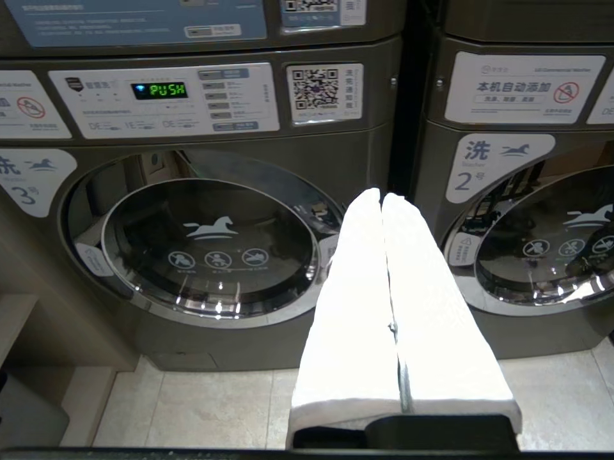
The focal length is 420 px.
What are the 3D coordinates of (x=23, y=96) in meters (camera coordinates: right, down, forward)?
(-0.377, -0.179, 0.600)

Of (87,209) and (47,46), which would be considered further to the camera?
(87,209)

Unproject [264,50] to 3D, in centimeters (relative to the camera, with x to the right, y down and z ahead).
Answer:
(-5.2, -22.4, 53.7)

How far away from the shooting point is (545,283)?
37.30 inches

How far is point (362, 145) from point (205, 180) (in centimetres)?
26.8

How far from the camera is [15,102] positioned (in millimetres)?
608

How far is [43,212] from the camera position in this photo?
0.786m

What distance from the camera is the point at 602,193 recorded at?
2.423ft

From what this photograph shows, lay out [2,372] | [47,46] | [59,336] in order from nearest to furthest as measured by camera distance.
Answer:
[47,46]
[2,372]
[59,336]

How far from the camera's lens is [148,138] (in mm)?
641

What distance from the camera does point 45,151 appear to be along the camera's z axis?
0.674 m

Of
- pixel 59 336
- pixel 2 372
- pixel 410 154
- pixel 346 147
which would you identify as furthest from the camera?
pixel 59 336

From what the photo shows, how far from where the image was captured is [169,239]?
2.818ft

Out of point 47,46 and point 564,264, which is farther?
point 564,264

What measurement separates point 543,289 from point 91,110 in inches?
38.49

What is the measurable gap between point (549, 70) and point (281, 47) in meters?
0.356

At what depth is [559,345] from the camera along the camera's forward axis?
1198mm

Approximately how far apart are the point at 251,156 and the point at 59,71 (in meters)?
0.266

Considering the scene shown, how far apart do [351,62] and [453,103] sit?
16.5 cm

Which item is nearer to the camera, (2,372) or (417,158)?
(417,158)

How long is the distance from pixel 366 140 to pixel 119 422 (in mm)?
1125

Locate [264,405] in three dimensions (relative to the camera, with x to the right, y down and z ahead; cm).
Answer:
(-12.3, 51.5, 124.8)

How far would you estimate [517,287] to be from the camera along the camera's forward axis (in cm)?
96.0
